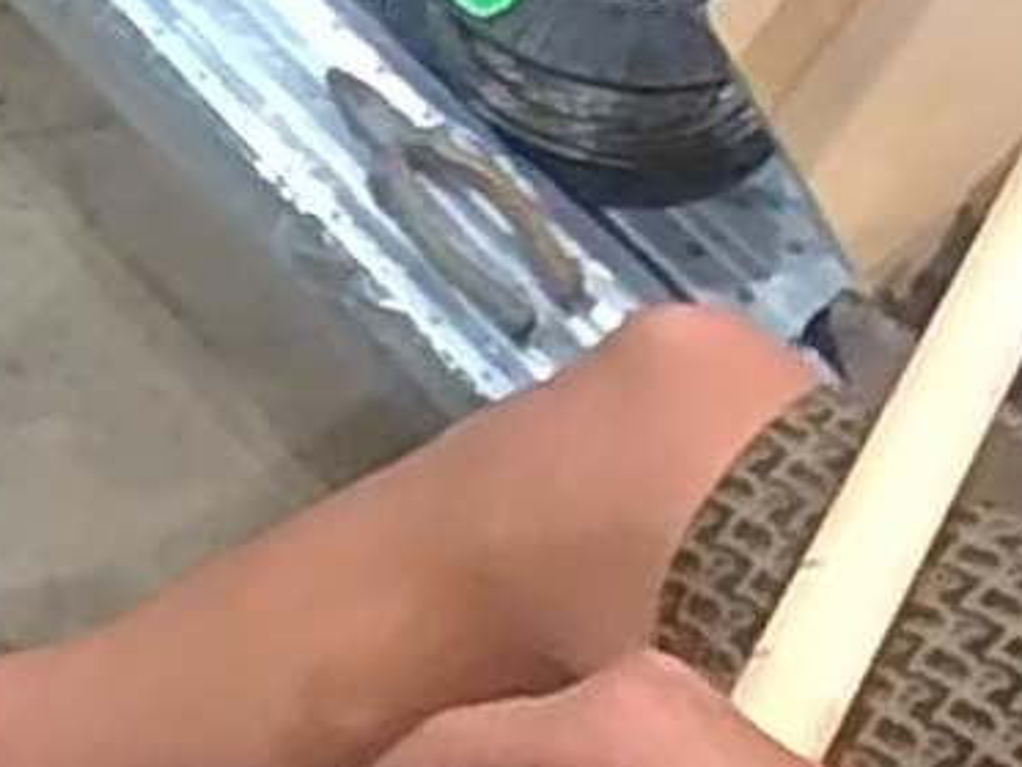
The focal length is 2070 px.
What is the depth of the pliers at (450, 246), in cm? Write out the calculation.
Edge pixels: (328, 70), (572, 313)
Real size parallel to the image plane ~ 16.3 cm
Apparent size = sqrt((572 - 328)**2 + (313 - 70)**2) = 344 px
Depth = focal length * real size / apparent size = 2070 * 16.3 / 344 = 98.1 cm
